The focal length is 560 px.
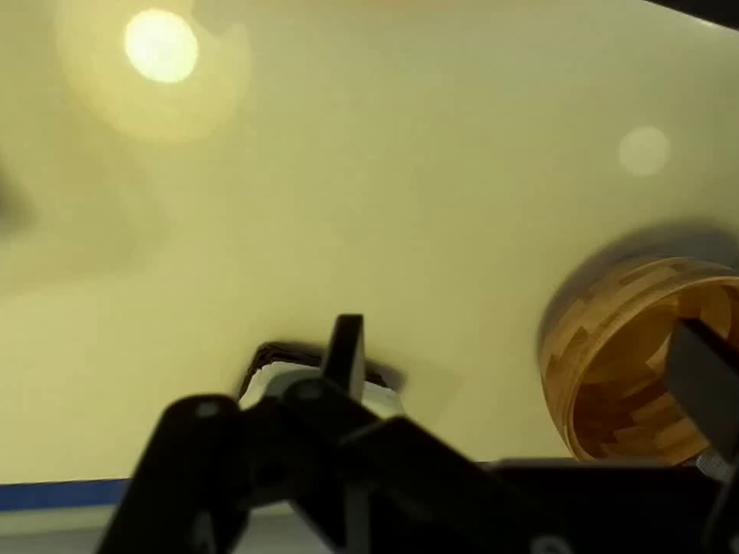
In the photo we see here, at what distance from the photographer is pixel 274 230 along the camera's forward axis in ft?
1.926

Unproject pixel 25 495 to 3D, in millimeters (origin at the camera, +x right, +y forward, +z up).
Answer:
(-409, 705, -261)

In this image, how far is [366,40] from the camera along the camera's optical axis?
0.508 meters

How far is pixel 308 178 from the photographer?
565mm

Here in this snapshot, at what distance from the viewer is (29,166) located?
51.2 centimetres

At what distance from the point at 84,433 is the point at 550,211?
59.4 centimetres

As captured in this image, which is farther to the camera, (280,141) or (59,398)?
(59,398)

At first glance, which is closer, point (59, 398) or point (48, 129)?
point (48, 129)

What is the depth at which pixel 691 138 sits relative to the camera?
2.062 feet

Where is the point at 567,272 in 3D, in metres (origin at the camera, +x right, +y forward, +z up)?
(0.249, 0.694, 0.005)

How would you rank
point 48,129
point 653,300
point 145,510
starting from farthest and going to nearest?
point 653,300, point 48,129, point 145,510

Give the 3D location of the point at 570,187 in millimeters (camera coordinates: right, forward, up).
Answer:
(229, 630, 102)

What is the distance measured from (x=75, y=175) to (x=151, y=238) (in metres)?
0.084

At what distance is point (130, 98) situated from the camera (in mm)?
497

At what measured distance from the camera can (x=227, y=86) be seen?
1.662 feet

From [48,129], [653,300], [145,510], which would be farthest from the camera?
[653,300]

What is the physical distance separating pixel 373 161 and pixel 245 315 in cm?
22.1

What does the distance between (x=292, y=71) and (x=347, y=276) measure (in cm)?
22.4

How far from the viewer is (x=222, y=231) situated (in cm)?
57.7

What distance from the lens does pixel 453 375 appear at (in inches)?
29.32

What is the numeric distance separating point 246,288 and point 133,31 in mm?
262

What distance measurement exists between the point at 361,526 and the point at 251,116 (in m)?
0.477
